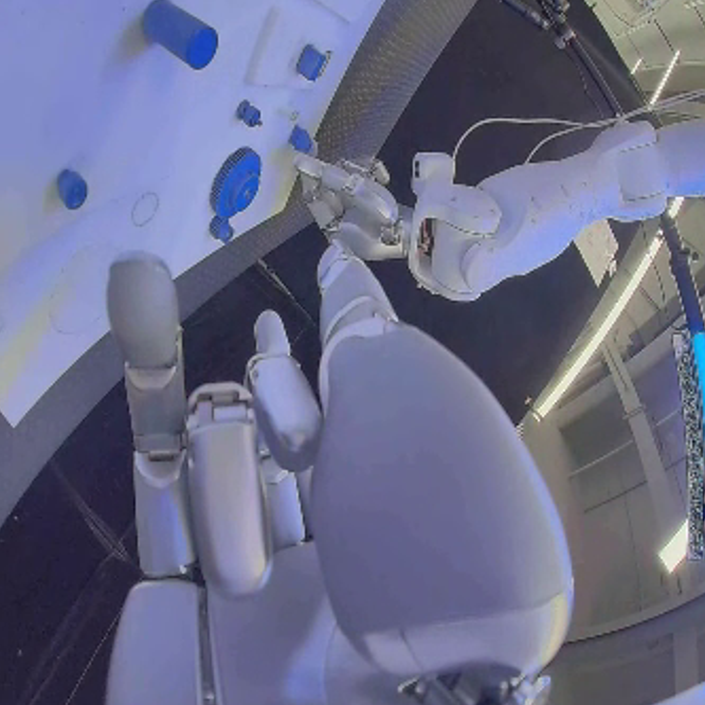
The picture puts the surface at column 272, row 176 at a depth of thirty-two centimetres.
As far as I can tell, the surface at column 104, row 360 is twenty-one centimetres from the camera.
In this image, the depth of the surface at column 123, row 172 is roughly thirteen centimetres.
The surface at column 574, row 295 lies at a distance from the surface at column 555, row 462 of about one hundred sixty-five centimetres.
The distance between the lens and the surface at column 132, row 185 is fourteen centimetres.
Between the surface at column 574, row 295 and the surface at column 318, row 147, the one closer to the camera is the surface at column 318, row 147.
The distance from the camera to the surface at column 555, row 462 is two hundred one centimetres.
